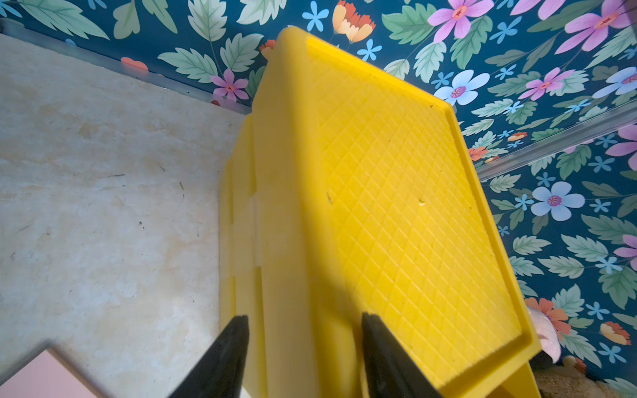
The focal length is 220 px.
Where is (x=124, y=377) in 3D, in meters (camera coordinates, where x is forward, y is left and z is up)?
(0.208, 0.172, -0.156)

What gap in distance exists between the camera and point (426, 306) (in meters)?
0.124

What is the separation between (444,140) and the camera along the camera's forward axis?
19.4 cm

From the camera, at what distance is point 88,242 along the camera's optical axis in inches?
8.89

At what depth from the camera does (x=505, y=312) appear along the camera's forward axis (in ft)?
0.520

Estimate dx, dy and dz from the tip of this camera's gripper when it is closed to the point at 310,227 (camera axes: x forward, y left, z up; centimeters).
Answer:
(0.4, -0.1, 3.9)

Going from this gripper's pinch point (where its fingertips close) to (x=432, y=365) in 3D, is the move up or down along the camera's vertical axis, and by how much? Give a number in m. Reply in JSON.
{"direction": "down", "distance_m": 0.028}

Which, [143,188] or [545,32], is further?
[545,32]

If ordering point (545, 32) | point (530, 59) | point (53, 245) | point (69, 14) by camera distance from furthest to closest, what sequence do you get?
point (530, 59) → point (545, 32) → point (69, 14) → point (53, 245)

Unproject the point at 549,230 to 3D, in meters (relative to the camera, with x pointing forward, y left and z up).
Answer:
(0.551, -0.600, -0.070)

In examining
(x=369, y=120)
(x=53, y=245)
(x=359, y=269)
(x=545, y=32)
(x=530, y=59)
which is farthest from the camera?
(x=530, y=59)

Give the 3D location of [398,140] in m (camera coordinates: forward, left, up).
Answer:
(0.160, -0.065, 0.041)

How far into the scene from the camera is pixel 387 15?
288 mm

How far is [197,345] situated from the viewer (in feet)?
0.797

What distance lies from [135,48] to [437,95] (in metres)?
0.486

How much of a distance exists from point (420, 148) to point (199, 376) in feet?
0.593

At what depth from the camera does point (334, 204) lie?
4.50 inches

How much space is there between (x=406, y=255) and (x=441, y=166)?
9.0 cm

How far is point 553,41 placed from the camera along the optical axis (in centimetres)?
33.2

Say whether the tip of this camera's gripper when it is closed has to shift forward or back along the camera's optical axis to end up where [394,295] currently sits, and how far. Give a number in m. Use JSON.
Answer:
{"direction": "forward", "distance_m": 0.019}

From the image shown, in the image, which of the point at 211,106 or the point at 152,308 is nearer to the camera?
the point at 152,308

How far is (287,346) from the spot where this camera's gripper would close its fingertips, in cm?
2.2

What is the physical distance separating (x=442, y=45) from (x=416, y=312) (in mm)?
372

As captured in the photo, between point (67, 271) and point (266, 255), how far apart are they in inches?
8.66

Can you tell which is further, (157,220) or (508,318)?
(157,220)

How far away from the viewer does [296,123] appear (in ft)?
0.378

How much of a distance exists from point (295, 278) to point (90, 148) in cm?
29.7
